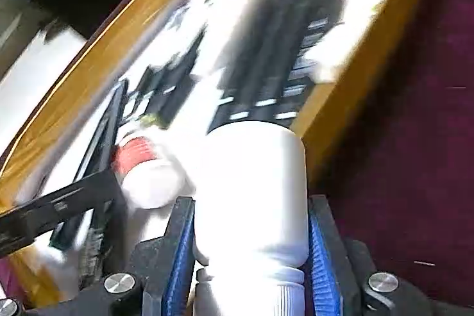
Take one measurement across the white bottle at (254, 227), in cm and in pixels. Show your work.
Real size ~ 3.2 cm
Opposite edges: (195, 226), (307, 228)
Size in the image = sqrt((307 - 195)**2 + (228 - 226)**2) = 112 px
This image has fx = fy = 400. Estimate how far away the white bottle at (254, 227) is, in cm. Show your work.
Depth = focal length * real size / size in the image = 400 * 3.2 / 112 = 11.4 cm
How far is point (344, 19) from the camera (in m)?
0.255
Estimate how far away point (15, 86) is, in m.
2.557
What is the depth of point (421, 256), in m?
0.157
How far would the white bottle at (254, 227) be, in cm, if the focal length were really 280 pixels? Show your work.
Depth = focal length * real size / size in the image = 280 * 3.2 / 112 = 8.0 cm
